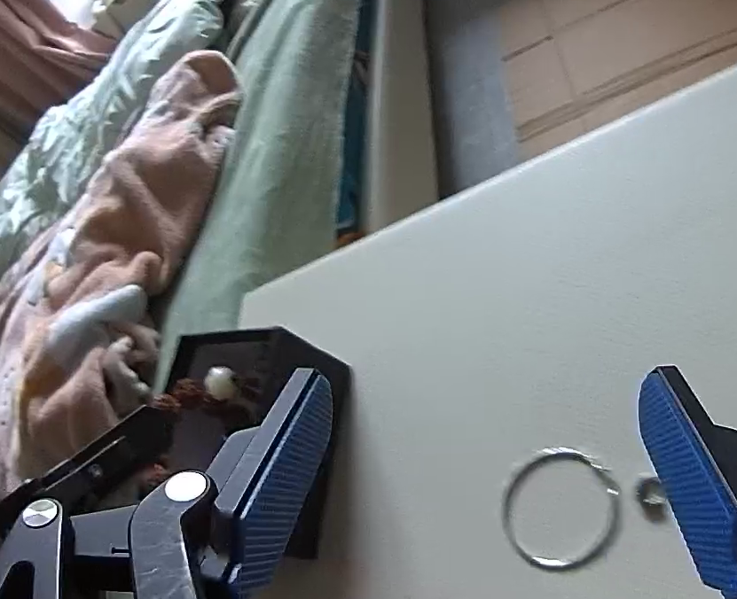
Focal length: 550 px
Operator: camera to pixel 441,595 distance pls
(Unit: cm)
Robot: 22.0 centimeters
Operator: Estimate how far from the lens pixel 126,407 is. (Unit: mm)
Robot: 429 millimeters
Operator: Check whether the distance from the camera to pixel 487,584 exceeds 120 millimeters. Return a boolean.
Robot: true
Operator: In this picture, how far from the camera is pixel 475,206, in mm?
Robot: 308 millimeters
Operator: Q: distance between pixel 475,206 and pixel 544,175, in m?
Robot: 0.044 meters
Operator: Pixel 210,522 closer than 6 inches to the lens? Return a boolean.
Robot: true
